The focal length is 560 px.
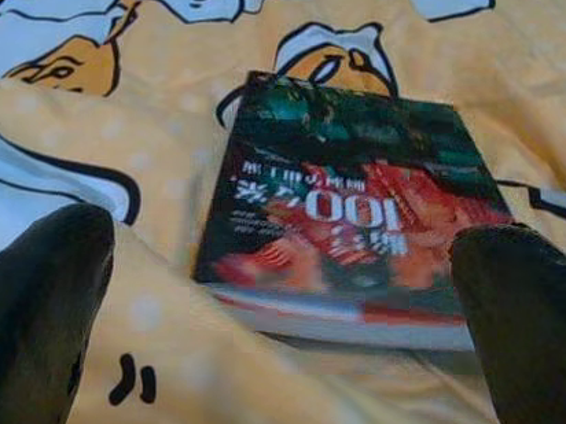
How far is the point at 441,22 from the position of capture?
450 mm

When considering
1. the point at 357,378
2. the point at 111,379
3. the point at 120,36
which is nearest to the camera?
the point at 111,379

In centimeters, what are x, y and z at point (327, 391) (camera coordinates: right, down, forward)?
(1.4, 5.9, 18.9)

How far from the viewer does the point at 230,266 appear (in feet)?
0.758

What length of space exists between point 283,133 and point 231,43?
0.504 feet

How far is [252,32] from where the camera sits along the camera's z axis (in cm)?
43.6

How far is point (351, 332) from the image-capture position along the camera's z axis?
225 millimetres

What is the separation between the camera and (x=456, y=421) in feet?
0.740

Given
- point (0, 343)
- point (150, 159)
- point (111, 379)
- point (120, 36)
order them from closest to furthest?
point (0, 343) < point (111, 379) < point (150, 159) < point (120, 36)

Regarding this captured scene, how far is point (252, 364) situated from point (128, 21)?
35.9 centimetres

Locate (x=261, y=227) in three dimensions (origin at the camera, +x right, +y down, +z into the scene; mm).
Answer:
(-10, 7, 251)

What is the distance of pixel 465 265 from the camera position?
0.101 metres

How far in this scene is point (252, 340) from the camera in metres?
0.192

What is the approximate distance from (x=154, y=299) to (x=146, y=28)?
12.61 inches

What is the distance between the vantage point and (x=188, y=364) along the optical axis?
18.4 centimetres

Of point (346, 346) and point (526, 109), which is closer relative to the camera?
point (346, 346)

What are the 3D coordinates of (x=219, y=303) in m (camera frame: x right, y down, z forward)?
(-0.023, 0.033, 0.199)

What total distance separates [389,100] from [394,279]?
151mm

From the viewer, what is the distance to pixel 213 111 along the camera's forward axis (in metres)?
0.357

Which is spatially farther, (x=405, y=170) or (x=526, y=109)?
(x=526, y=109)

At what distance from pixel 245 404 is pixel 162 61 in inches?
11.59

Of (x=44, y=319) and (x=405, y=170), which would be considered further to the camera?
(x=405, y=170)

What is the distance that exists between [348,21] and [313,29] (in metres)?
0.034
